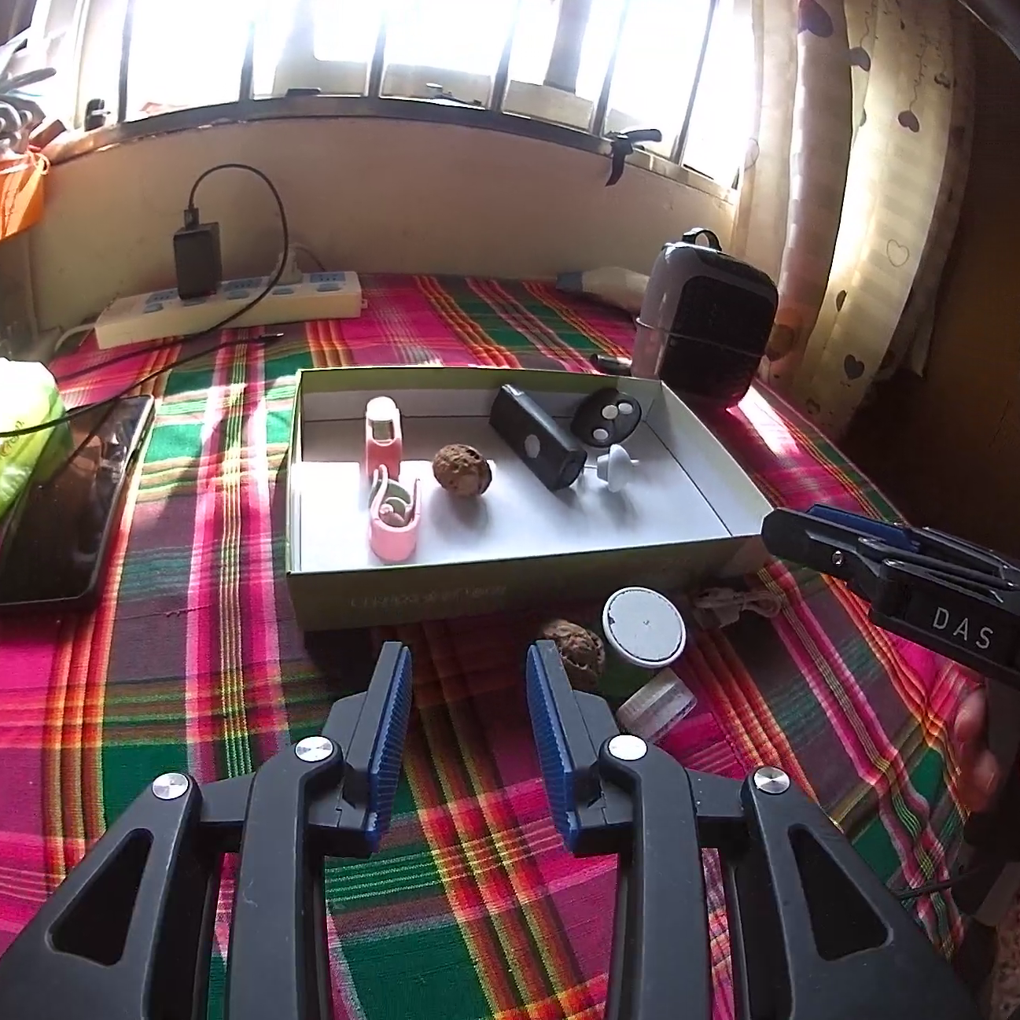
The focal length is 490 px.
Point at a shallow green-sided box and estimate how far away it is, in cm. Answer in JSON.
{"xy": [693, 458], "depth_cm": 28.7}
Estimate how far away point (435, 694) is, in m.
0.170
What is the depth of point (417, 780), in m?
0.147
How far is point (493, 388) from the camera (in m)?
0.285
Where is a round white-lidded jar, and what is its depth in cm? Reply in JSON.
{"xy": [643, 631], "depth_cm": 16.4}
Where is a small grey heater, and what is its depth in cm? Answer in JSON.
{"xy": [705, 329], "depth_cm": 31.6}
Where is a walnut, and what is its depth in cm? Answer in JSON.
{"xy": [462, 468], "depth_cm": 22.5}
